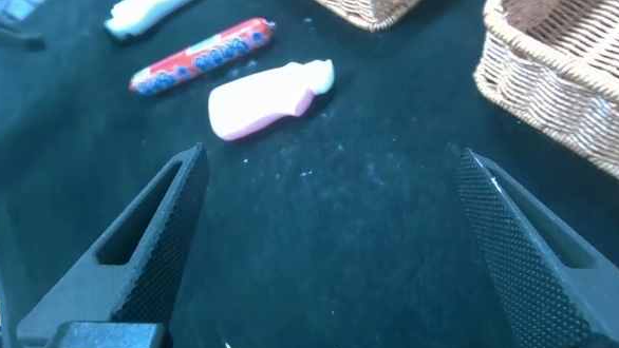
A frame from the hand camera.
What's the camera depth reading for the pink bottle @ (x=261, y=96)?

30.6 centimetres, roughly.

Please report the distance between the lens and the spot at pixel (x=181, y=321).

Roughly 27.1 centimetres from the viewpoint.

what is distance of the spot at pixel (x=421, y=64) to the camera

The depth is 29.4 centimetres.

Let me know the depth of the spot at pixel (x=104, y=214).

The depth is 34.3 centimetres.

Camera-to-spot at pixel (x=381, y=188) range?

Approximately 26.2 centimetres.

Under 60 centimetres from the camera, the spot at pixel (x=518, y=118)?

Yes

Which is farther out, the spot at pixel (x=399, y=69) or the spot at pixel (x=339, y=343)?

The spot at pixel (x=399, y=69) sits farther back.

